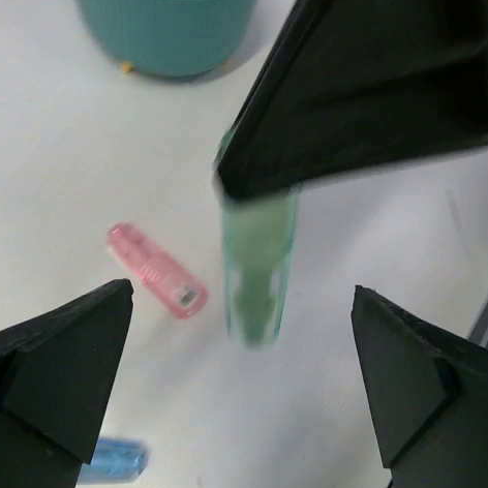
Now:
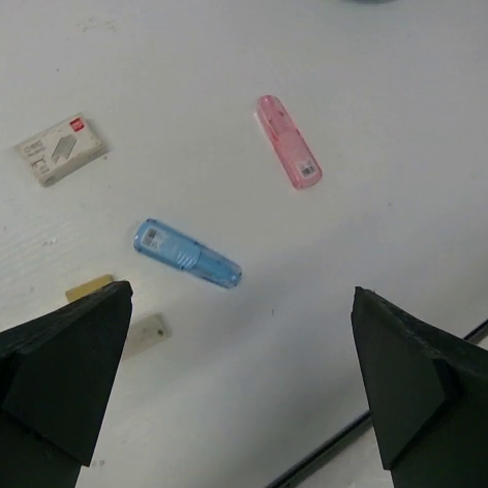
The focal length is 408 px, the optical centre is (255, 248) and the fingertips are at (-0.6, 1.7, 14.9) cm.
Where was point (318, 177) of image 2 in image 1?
[203, 298]
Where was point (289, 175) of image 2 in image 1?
[169, 307]
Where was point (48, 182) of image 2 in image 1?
out of view
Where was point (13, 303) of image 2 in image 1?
out of view
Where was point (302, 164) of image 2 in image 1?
[179, 293]
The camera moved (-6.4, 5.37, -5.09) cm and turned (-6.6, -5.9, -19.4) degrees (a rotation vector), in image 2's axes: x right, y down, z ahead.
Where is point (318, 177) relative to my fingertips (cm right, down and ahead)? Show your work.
Same point in image 1: (203, 298)
Lens distortion: small
With the camera's turn undone = (203, 298) rotated by (6.6, 5.9, 19.4) degrees = (239, 239)
Shift in x = 239 - 318 = -79 px
Pixels from centre = 239 - 255 = -16 px
Depth = (focal length * move right - pixels from centre * move ahead) / shift = (408 * (-6.4) - (-16) * (-5.09)) / (-79) = (-2611.2 - 81.44) / (-79) = -2692.64 / (-79) = 34.1 cm
Right of the camera = (x - centre x) * depth / focal length = (318 - 255) * 34.1 / 408 = 5.3 cm
Down from the camera = (y - centre y) * depth / focal length = (177 - 248) * 34.1 / 408 = -5.9 cm
From the fingertips = (right, down, depth) - fingertips = (5.3, -5.9, 34.1) - (-0.6, 1.7, 14.9) = (5.9, -7.6, 19.2) cm
Would the fingertips close on that exact spot? no
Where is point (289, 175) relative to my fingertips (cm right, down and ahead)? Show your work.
Same point in image 1: (169, 307)
Lens distortion: small
With the camera's turn undone = (169, 307) rotated by (6.6, 5.9, 19.4) degrees = (205, 236)
Shift in x = 205 - 289 = -84 px
Pixels from centre = 205 - 255 = -50 px
Depth = (focal length * move right - pixels from centre * move ahead) / shift = (408 * (-6.4) - (-50) * (-5.09)) / (-84) = (-2611.2 - 254.5) / (-84) = -2865.7 / (-84) = 34.1 cm
Right of the camera = (x - centre x) * depth / focal length = (289 - 255) * 34.1 / 408 = 2.8 cm
Down from the camera = (y - centre y) * depth / focal length = (175 - 248) * 34.1 / 408 = -6.1 cm
From the fingertips = (right, down, depth) - fingertips = (2.8, -6.1, 34.1) - (-0.6, 1.7, 14.9) = (3.4, -7.8, 19.2) cm
Would the fingertips close on that exact spot? no
